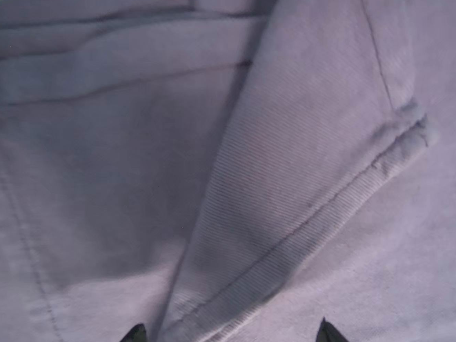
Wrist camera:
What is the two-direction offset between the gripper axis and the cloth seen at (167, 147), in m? It's 0.032 meters to the left and 0.055 meters up.
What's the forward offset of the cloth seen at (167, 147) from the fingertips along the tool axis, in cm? About 4.7 centimeters along the axis.
